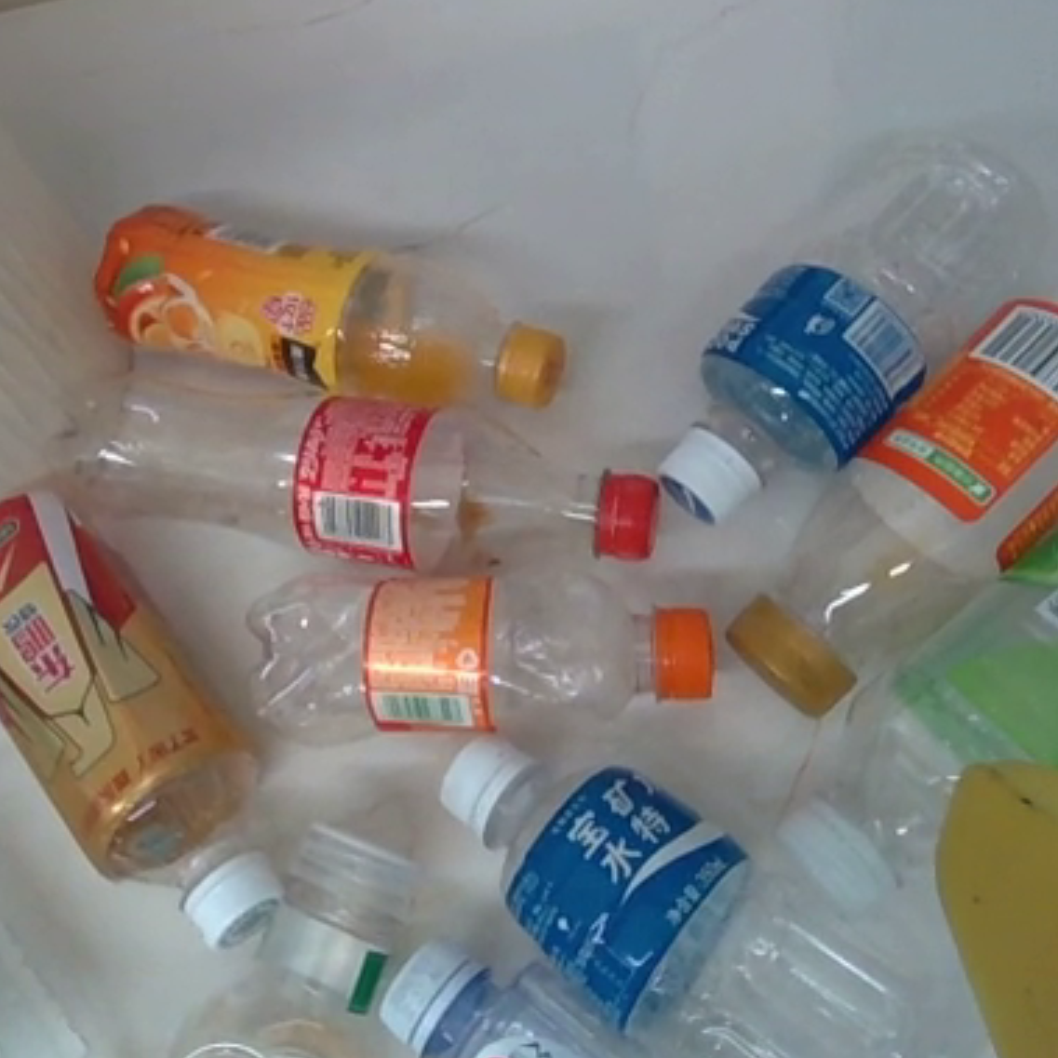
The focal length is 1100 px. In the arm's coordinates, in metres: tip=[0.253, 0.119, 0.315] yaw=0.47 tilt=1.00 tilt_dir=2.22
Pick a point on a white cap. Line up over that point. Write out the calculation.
White cap: pixel (707, 475)
Spot straight below the gripper: (634, 957)
Offset right in the picture ≈ 0.039 m
Offset up in the picture ≈ 0.149 m
Picture right, in the arm's axes = (cos(yaw), sin(yaw)) = (cos(0.47), sin(0.47)) = (0.892, 0.453)
Picture up, in the arm's axes = (-sin(yaw), cos(yaw)) = (-0.453, 0.892)
Move = offset right × picture right + offset up × picture up = 0.039 × (0.892, 0.453) + 0.149 × (-0.453, 0.892) = (-0.033, 0.151) m
Target = tip + move = (0.253, 0.119) + (-0.033, 0.151) = (0.220, 0.270) m
Distance to move = √((-0.033)² + 0.151²) = 0.155 m
Lined up to begin with (within 0.02 m)? 0.155 ≥ 0.02, so no
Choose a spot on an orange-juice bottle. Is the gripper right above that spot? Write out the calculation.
Orange-juice bottle: pixel (361, 322)
Spot straight below the gripper: (634, 957)
Offset right in the picture ≈ -0.084 m
Offset up in the picture ≈ 0.226 m
Picture right, in the arm's axes = (cos(yaw), sin(yaw)) = (cos(0.47), sin(0.47)) = (0.892, 0.453)
Picture up, in the arm's axes = (-sin(yaw), cos(yaw)) = (-0.453, 0.892)
Move = offset right × picture right + offset up × picture up = -0.084 × (0.892, 0.453) + 0.226 × (-0.453, 0.892) = (-0.177, 0.164) m
Target = tip + move = (0.253, 0.119) + (-0.177, 0.164) = (0.076, 0.283) m
Distance to move = √((-0.177)² + 0.164²) = 0.241 m
Lined up (within 0.02 m)? 0.241 ≥ 0.02, so no
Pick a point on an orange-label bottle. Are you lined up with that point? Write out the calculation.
Orange-label bottle: pixel (185, 280)
Spot straight below the gripper: (634, 957)
Offset right in the picture ≈ -0.158 m
Offset up in the picture ≈ 0.256 m
Picture right, in the arm's axes = (cos(yaw), sin(yaw)) = (cos(0.47), sin(0.47)) = (0.892, 0.453)
Picture up, in the arm's axes = (-sin(yaw), cos(yaw)) = (-0.453, 0.892)
Move = offset right × picture right + offset up × picture up = -0.158 × (0.892, 0.453) + 0.256 × (-0.453, 0.892) = (-0.257, 0.157) m
Target = tip + move = (0.253, 0.119) + (-0.257, 0.157) = (-0.004, 0.276) m
Distance to move = √((-0.257)² + 0.157²) = 0.301 m
Lined up (within 0.02 m)? 0.301 ≥ 0.02, so no
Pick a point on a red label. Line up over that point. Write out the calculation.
Red label: pixel (361, 445)
Spot straight below the gripper: (634, 957)
Offset right in the picture ≈ -0.080 m
Offset up in the picture ≈ 0.169 m
Picture right, in the arm's axes = (cos(yaw), sin(yaw)) = (cos(0.47), sin(0.47)) = (0.892, 0.453)
Picture up, in the arm's axes = (-sin(yaw), cos(yaw)) = (-0.453, 0.892)
Move = offset right × picture right + offset up × picture up = -0.080 × (0.892, 0.453) + 0.169 × (-0.453, 0.892) = (-0.148, 0.115) m
Target = tip + move = (0.253, 0.119) + (-0.148, 0.115) = (0.105, 0.234) m
Distance to move = √((-0.148)² + 0.115²) = 0.187 m
Lined up to begin with (within 0.02 m)? 0.187 ≥ 0.02, so no
